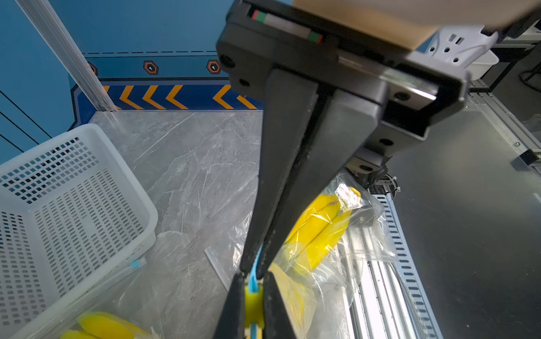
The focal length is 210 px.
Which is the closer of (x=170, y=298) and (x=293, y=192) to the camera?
(x=293, y=192)

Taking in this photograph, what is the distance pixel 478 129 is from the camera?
0.654 metres

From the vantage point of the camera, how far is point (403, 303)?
401mm

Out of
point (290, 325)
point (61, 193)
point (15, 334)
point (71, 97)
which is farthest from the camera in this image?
point (71, 97)

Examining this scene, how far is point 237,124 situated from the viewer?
63.4 cm

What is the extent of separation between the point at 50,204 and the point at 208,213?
1.246 feet

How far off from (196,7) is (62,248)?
0.594 metres

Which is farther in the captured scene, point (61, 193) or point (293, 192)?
point (61, 193)

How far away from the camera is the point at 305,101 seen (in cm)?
8.3

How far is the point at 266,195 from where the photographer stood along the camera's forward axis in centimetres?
8.8

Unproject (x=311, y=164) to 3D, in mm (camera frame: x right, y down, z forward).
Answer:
(16, -2, 85)

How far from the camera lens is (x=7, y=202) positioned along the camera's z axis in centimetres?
41.3

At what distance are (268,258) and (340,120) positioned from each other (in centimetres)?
6.0

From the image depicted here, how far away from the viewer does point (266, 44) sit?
85 millimetres

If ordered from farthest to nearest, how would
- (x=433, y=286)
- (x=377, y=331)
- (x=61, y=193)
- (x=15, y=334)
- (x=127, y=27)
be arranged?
1. (x=127, y=27)
2. (x=61, y=193)
3. (x=433, y=286)
4. (x=377, y=331)
5. (x=15, y=334)

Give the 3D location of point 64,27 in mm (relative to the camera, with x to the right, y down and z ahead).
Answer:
(-558, -359, 515)

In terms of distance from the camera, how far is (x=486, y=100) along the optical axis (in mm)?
728

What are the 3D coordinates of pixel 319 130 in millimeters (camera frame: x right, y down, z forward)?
(19, -14, 83)

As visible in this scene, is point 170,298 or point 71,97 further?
point 71,97

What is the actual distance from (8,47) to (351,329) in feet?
2.980

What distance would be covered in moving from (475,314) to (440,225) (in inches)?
5.92

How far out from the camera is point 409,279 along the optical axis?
1.389 ft

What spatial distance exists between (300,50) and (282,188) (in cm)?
5.3
